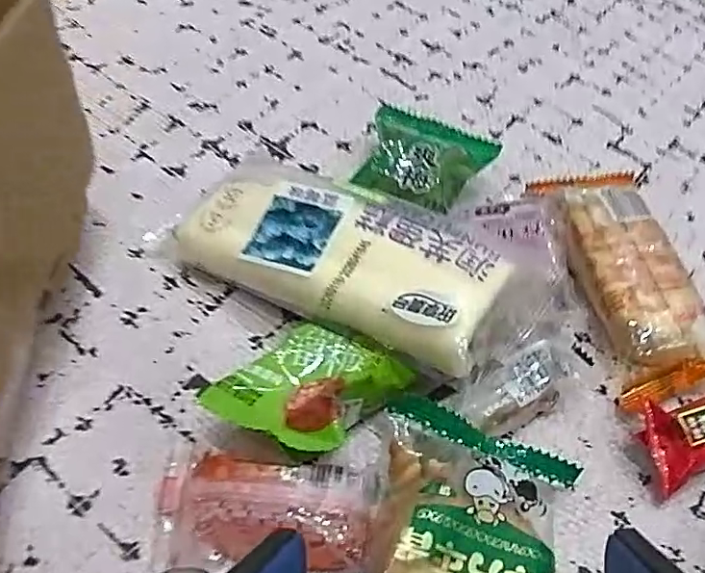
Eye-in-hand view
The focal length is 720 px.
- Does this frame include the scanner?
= no
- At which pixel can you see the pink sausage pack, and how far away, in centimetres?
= x=264, y=509, 17.6 centimeters
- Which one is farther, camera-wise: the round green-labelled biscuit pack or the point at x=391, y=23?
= point at x=391, y=23
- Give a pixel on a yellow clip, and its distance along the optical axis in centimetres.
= can't see any yellow clip
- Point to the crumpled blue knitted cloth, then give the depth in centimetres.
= can't see any crumpled blue knitted cloth
